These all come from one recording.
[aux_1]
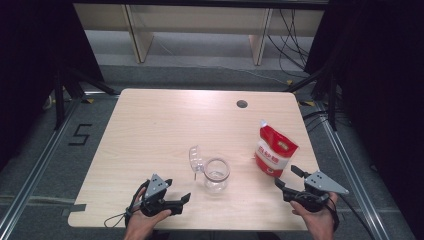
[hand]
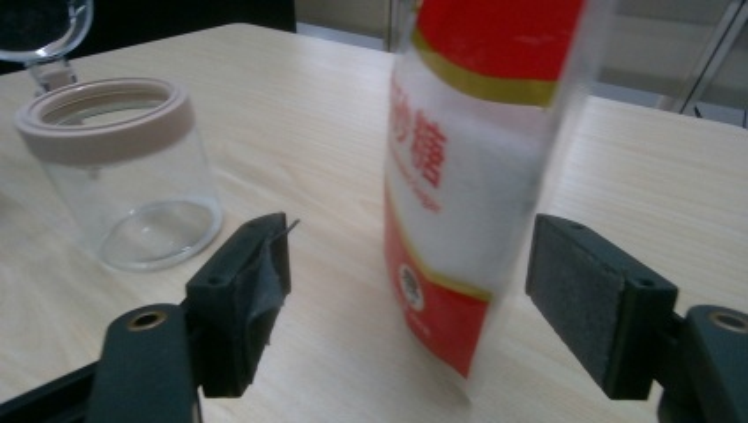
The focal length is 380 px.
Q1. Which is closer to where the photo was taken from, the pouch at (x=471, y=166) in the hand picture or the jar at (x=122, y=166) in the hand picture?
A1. The pouch is closer to the camera.

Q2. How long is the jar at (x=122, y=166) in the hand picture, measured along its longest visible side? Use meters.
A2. Probably 0.113 m.

